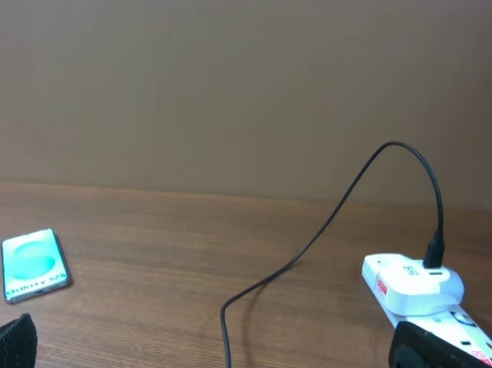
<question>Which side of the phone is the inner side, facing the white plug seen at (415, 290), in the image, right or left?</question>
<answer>Right</answer>
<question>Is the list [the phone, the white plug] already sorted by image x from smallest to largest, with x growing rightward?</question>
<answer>Yes</answer>
